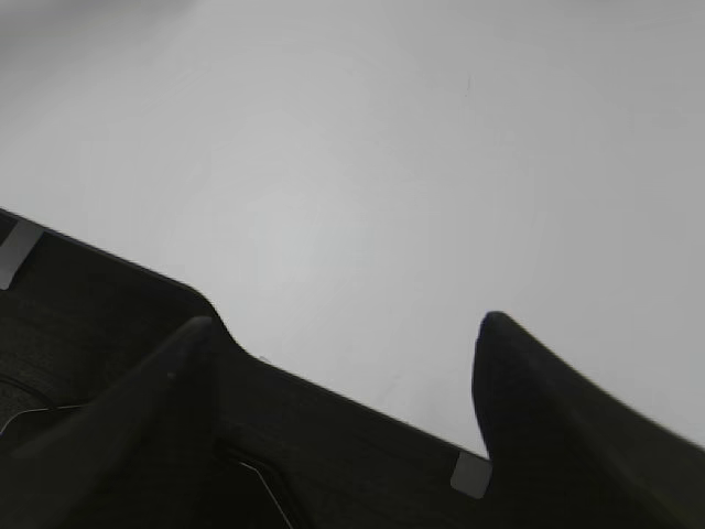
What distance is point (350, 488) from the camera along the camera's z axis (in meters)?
0.94

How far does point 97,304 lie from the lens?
3.394 ft

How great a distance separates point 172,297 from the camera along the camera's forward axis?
1.04 m

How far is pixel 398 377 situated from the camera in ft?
1.00

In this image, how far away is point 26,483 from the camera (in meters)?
0.06

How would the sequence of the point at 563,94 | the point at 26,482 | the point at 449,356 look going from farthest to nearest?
the point at 563,94 > the point at 449,356 > the point at 26,482

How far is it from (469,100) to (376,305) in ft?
0.53

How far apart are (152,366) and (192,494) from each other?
0.03 metres

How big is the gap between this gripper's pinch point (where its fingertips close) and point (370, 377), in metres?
0.19

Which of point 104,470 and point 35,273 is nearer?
point 104,470

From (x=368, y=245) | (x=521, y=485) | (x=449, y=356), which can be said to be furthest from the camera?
(x=368, y=245)

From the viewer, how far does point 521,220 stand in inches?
13.40

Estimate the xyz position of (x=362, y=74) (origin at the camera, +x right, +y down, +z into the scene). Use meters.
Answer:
(0.006, -0.121, 0.387)

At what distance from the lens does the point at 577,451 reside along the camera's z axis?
0.07 m

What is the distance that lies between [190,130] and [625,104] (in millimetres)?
298

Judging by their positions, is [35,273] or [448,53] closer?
[448,53]

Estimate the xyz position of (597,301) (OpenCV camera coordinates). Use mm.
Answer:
(143, 34, 320)

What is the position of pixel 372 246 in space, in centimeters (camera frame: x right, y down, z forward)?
(1.1, 0.1, 33.5)

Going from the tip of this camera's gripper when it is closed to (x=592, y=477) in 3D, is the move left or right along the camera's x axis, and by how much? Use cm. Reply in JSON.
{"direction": "right", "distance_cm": 3.1}

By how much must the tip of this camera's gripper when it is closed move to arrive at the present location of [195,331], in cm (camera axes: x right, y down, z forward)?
(-3.1, -0.8, -1.2)

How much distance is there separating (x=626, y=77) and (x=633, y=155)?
0.211 feet

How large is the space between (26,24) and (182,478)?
428 millimetres

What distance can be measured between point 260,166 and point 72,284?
854 mm

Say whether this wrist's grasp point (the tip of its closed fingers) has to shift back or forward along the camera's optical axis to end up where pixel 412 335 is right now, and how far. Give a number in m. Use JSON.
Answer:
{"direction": "forward", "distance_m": 0.192}

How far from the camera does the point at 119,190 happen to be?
352mm

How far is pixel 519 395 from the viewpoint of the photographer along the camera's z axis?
9.5 cm

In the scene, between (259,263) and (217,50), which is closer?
(259,263)
